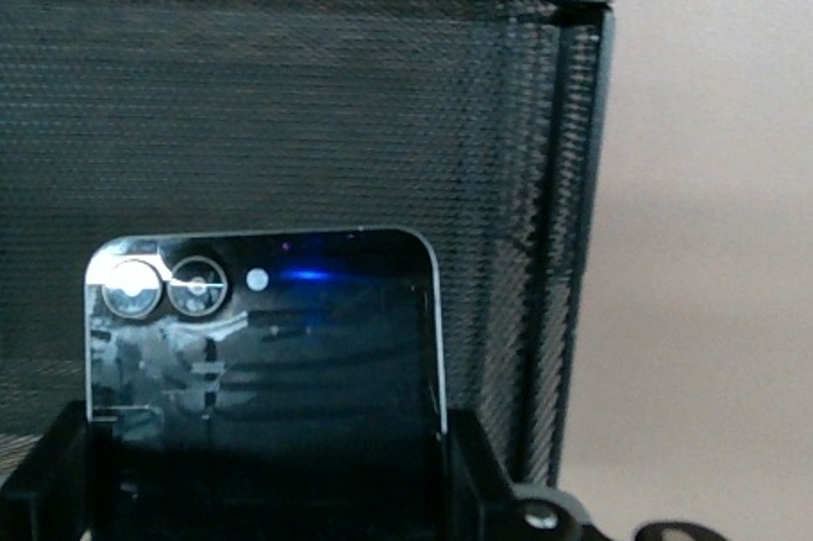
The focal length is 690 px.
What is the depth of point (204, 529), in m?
0.140
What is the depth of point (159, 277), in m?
0.144
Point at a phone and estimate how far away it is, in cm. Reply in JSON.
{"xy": [267, 366], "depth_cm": 14.4}
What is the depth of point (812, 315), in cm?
38.0
